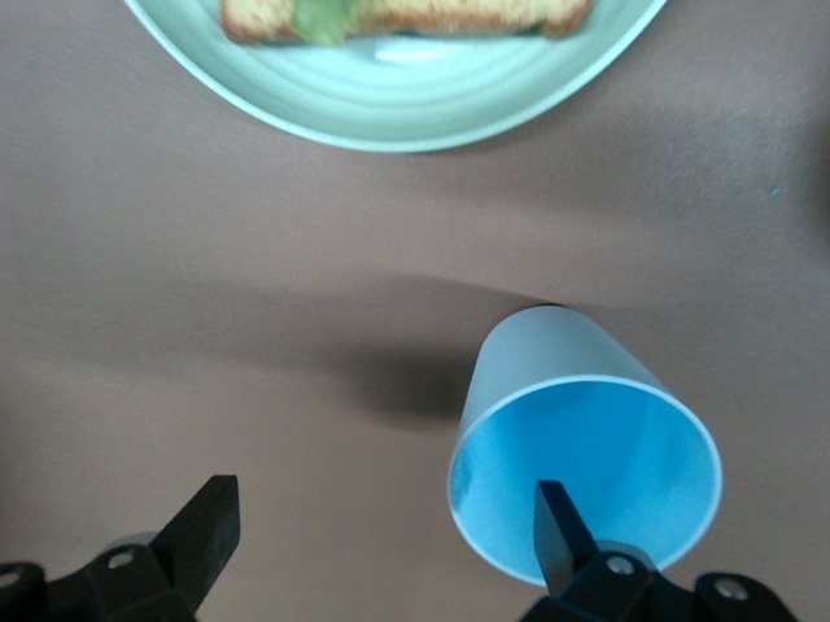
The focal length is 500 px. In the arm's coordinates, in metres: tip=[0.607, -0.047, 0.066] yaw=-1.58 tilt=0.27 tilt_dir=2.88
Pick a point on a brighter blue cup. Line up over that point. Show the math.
Brighter blue cup: pixel (563, 407)
Spot straight below the gripper: (406, 397)
Error right in the image ≈ 0.070 m
Error up in the image ≈ 0.000 m
Image right, in the arm's axes = (cos(yaw), sin(yaw)) = (cos(-1.58), sin(-1.58)) = (-0.009, -1.000)
Image up, in the arm's axes = (-sin(yaw), cos(yaw)) = (1.000, -0.009)
Move = error right × image right + error up × image up = 0.070 × (-0.009, -1.000) + 0.000 × (1.000, -0.009) = (-0.001, -0.070) m
Goal = tip + move = (0.607, -0.047) + (-0.001, -0.070) = (0.606, -0.117) m
Distance to move = √((-0.001)² + (-0.070)²) = 0.070 m
Lined up already (within 0.02 m)? 0.070 ≥ 0.02, so no
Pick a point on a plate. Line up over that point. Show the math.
Plate: pixel (384, 93)
Spot straight below the gripper: (406, 397)
Error right in the image ≈ -0.003 m
Error up in the image ≈ 0.129 m
Image right, in the arm's axes = (cos(yaw), sin(yaw)) = (cos(-1.58), sin(-1.58)) = (-0.009, -1.000)
Image up, in the arm's axes = (-sin(yaw), cos(yaw)) = (1.000, -0.009)
Move = error right × image right + error up × image up = -0.003 × (-0.009, -1.000) + 0.129 × (1.000, -0.009) = (0.129, 0.002) m
Goal = tip + move = (0.607, -0.047) + (0.129, 0.002) = (0.736, -0.045) m
Distance to move = √(0.129² + 0.002²) = 0.129 m
Lined up already (within 0.02 m)? 0.129 ≥ 0.02, so no
